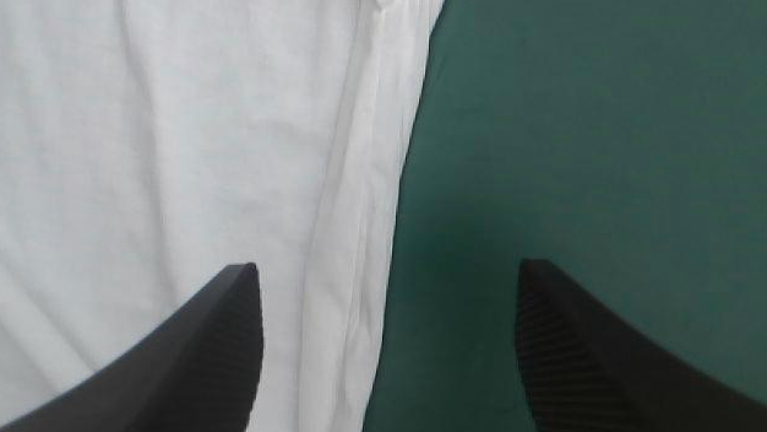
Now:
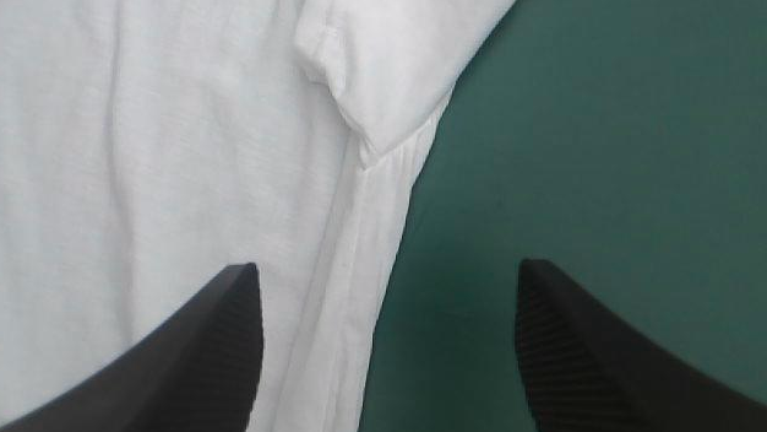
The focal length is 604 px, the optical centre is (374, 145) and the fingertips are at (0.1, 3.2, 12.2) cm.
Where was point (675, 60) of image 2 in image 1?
out of view
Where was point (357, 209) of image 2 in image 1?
[375, 51]
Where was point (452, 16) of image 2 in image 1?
out of view
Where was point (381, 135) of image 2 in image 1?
out of view
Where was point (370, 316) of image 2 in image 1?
[395, 161]
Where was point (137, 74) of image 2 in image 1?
out of view
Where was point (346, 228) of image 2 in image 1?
[365, 72]
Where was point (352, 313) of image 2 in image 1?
[377, 157]
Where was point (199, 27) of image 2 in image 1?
out of view
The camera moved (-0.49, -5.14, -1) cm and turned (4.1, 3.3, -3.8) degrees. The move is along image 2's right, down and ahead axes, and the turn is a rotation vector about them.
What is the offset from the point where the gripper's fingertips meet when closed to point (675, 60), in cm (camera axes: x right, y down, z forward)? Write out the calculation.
Match in image 1: out of view, so can't triangulate
Estimated depth ≈ 29.5 cm
Right of the camera ≈ 14.5 cm
Down from the camera ≈ -4.1 cm
From the fingertips = (right, down, depth) - fingertips = (14.5, -4.1, 29.5) - (0.1, 3.2, 12.2) = (14.4, -7.3, 17.3) cm
Between the fingers? no
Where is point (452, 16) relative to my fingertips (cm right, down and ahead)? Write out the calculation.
Match in image 1: out of view, so can't triangulate
Estimated depth ≈ 30.0 cm
Right of the camera = (x - centre x) · depth / focal length = (452 - 374) · 30.0 / 604 = 3.9 cm
Down from the camera = (y - centre y) · depth / focal length = (16 - 145) · 30.0 / 604 = -6.4 cm
From the fingertips = (right, down, depth) - fingertips = (3.9, -6.4, 30.0) - (0.1, 3.2, 12.2) = (3.8, -9.6, 17.8) cm
Between the fingers? no
